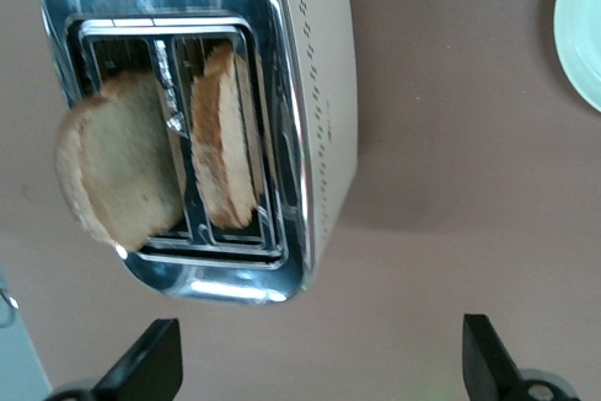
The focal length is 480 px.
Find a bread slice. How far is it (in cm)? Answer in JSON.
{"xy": [114, 165], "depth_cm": 27.7}
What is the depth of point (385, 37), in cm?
42.5
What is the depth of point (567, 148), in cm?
43.7
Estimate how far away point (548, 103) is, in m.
0.424
